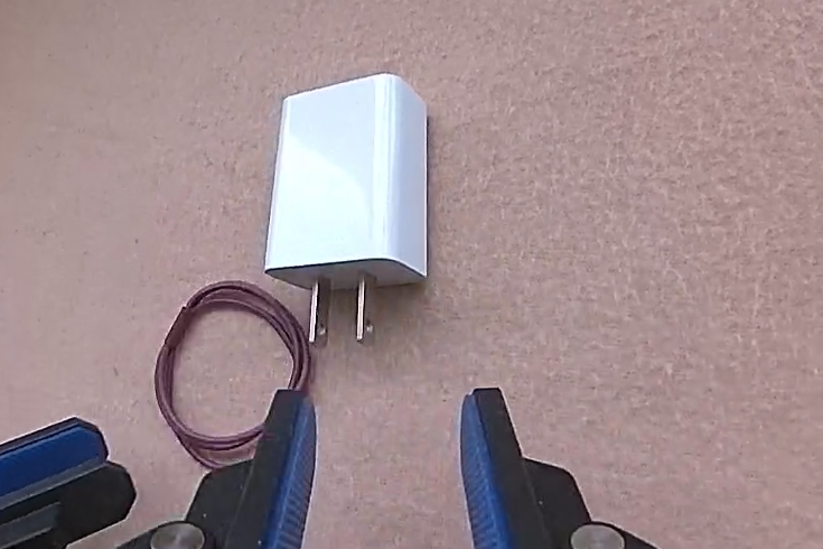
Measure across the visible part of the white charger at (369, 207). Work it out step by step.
Real size ≈ 3.6 cm
Edges: (271, 207), (426, 207)
Size in the image = 426 - 271 = 155 px
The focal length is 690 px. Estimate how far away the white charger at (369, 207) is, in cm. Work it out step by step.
Distance from the camera = focal length · real size / size in the image = 690 · 3.6 / 155 = 16.0 cm
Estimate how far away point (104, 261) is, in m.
0.218
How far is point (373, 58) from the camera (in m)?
0.188
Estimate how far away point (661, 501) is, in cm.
12.2
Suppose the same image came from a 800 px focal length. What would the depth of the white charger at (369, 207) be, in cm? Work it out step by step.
Distance from the camera = focal length · real size / size in the image = 800 · 3.6 / 155 = 18.6 cm
